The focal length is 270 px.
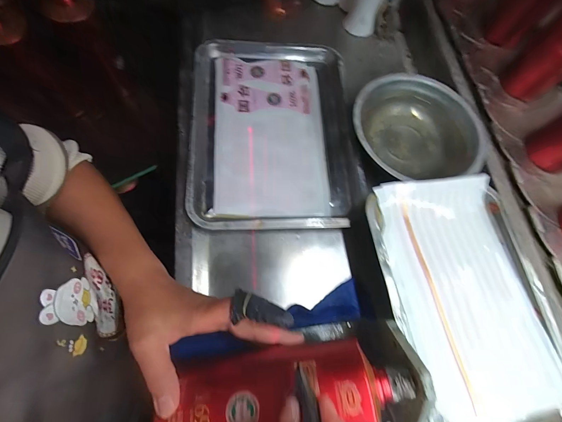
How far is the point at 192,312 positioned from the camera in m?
0.24

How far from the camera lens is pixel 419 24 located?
1.901 ft

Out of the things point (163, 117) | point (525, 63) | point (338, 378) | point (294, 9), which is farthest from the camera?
point (163, 117)

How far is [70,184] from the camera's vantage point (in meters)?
0.33

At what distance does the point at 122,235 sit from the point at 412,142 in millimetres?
451

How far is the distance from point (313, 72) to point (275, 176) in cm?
21.6

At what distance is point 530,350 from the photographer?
0.33 m

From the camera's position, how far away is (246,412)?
0.21m

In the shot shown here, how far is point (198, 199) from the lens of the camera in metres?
0.39

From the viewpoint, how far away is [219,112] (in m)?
0.46

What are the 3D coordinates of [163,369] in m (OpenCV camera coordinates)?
(-0.095, 0.129, 0.223)

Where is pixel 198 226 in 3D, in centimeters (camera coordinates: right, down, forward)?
(-11.3, 2.1, 37.5)

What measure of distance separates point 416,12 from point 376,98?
0.933ft

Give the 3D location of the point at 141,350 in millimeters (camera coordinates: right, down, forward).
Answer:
(-114, 113, 223)

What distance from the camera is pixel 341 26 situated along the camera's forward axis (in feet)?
1.96

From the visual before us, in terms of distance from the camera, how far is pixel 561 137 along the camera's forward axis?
41.7 centimetres

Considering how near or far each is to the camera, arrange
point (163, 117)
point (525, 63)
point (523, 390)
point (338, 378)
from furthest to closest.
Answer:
point (163, 117) → point (525, 63) → point (523, 390) → point (338, 378)

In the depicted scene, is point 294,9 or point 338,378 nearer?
point 338,378

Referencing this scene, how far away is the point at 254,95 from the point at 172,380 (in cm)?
42.3

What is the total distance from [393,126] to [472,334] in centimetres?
32.4

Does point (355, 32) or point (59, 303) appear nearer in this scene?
point (59, 303)

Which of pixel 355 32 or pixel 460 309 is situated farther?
pixel 355 32

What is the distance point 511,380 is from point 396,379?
0.19 meters
